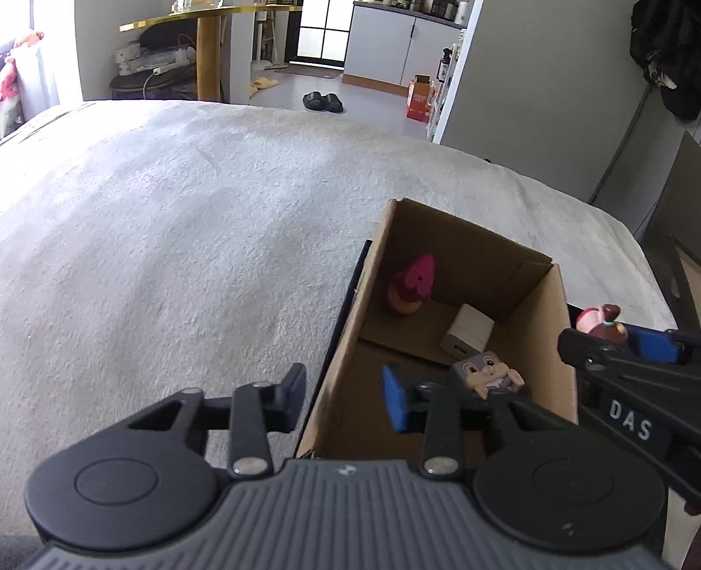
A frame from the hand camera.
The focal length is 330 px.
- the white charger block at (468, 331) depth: 25.7 centimetres
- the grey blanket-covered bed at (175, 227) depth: 33.2 centimetres
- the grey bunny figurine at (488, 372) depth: 21.3 centimetres
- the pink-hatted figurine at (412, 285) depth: 23.1 centimetres
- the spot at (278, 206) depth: 38.0 centimetres
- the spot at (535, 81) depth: 103.9 centimetres
